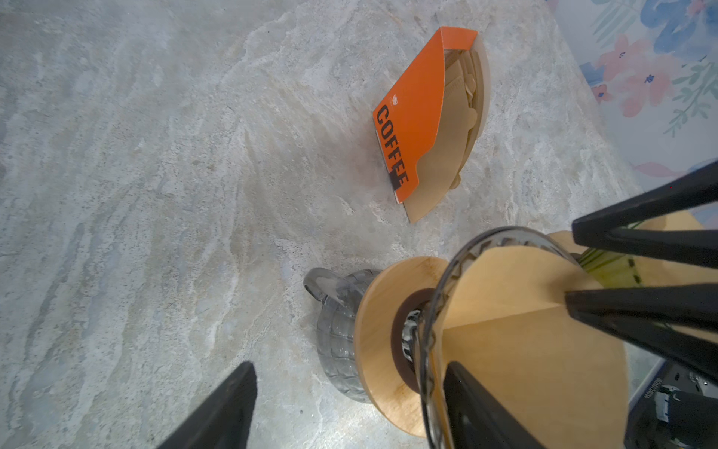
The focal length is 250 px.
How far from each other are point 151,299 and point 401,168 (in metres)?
0.262

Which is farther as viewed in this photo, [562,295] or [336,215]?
[336,215]

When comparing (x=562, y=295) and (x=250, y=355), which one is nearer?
(x=562, y=295)

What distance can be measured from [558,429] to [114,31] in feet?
1.425

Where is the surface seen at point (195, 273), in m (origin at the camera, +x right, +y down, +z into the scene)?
(-0.139, 0.036, 0.221)

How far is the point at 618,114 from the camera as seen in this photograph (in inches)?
21.01

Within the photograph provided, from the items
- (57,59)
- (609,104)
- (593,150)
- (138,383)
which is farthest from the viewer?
(609,104)

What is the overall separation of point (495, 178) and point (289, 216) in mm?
300

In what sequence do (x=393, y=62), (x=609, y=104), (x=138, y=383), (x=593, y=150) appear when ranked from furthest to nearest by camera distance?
1. (x=609, y=104)
2. (x=593, y=150)
3. (x=393, y=62)
4. (x=138, y=383)

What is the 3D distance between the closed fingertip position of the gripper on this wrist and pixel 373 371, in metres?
0.057

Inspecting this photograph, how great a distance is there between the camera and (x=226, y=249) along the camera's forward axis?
23.3 centimetres

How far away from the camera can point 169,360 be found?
0.663 ft

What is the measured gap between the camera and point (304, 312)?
0.242 m

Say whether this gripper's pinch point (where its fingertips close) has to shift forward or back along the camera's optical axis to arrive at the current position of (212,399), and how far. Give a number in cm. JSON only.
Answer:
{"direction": "back", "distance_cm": 2.0}

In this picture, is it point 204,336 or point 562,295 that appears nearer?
point 562,295

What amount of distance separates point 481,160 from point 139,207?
1.339 ft

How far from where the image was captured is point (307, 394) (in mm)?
228

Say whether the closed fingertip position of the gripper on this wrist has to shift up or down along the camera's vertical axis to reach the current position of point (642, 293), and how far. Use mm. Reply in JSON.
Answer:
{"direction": "up", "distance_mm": 29}

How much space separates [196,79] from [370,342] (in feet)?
0.951

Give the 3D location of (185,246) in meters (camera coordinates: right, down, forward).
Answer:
(-0.149, 0.014, 0.223)

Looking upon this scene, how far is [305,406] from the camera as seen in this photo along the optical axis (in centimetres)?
22.6

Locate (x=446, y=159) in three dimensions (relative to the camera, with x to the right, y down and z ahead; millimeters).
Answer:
(100, -69, 267)

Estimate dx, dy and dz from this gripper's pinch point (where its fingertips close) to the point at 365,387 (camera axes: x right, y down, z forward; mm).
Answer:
(8, 33, 49)

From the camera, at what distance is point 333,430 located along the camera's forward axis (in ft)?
0.750

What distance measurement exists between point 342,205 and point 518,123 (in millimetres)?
344

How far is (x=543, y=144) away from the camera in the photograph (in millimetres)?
423

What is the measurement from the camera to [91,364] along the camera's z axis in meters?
0.187
